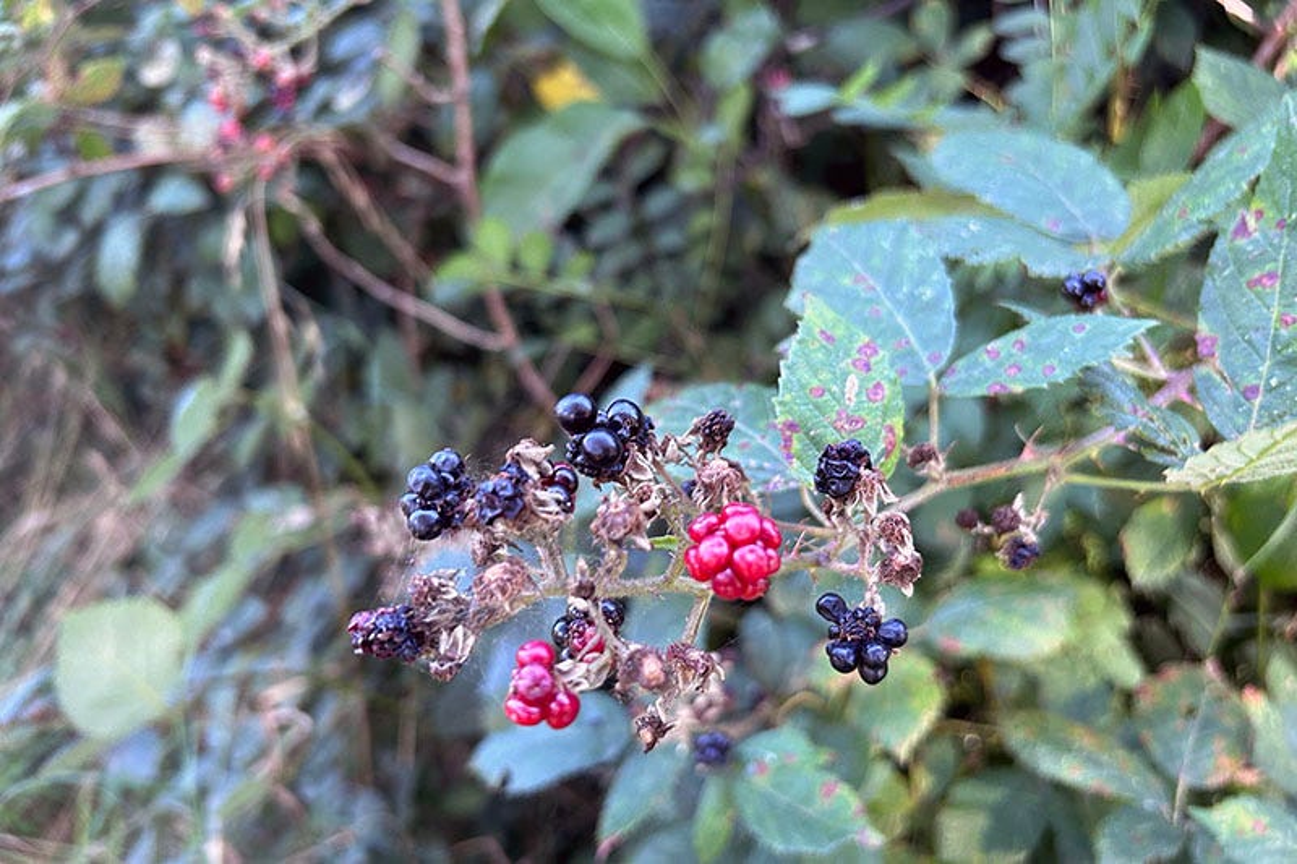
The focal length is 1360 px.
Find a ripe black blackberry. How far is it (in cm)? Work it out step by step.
Pixel: (602, 435)
Edge pixels: (555, 417), (644, 448)
Size in pixels = sqrt((644 - 555)**2 + (448 - 417)**2) = 94 px
Actual size ~ 1.4 cm
Depth = focal length * actual size / size in pixels = 1360 * 1.4 / 94 = 20.3 cm
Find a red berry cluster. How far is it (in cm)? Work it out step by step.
Pixel: (735, 551)
Edge pixels: (694, 519), (769, 582)
Size in pixels = sqrt((769 - 694)**2 + (582 - 519)**2) = 98 px
Actual size ~ 1.4 cm
Depth = focal length * actual size / size in pixels = 1360 * 1.4 / 98 = 19.4 cm
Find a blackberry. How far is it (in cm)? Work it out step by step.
Pixel: (435, 495)
Edge pixels: (419, 538), (453, 451)
Size in pixels = sqrt((453 - 419)**2 + (538 - 451)**2) = 93 px
Actual size ~ 1.4 cm
Depth = focal length * actual size / size in pixels = 1360 * 1.4 / 93 = 20.5 cm
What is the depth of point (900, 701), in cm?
32.6
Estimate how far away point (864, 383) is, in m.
0.216
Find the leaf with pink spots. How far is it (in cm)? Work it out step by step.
Pixel: (1041, 354)
Edge pixels: (941, 384), (1155, 321)
Size in pixels = sqrt((1155 - 941)**2 + (384 - 321)**2) = 223 px
Actual size ~ 3.6 cm
Depth = focal length * actual size / size in pixels = 1360 * 3.6 / 223 = 22.0 cm
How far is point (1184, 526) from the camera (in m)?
0.304
